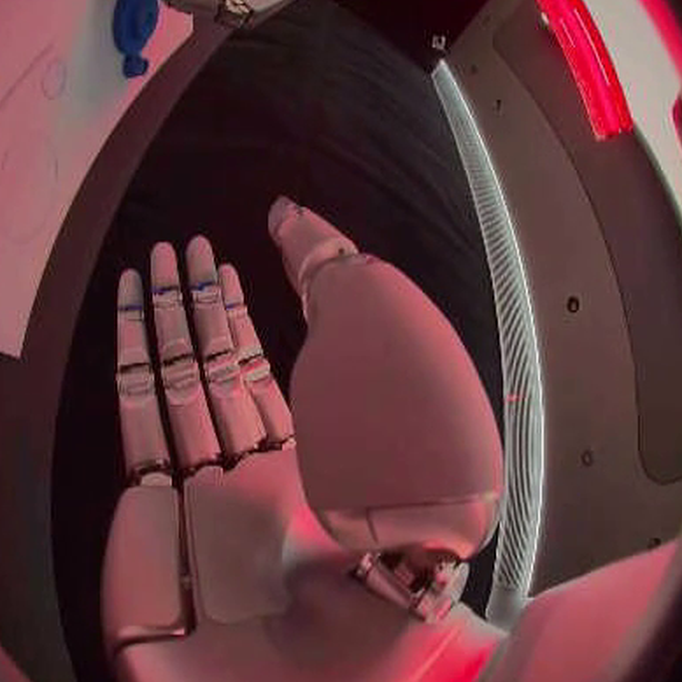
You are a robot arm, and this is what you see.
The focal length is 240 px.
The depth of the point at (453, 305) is 1.2 metres.
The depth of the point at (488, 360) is 1.3 metres.
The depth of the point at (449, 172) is 1.5 metres.
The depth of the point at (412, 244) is 1.1 metres.
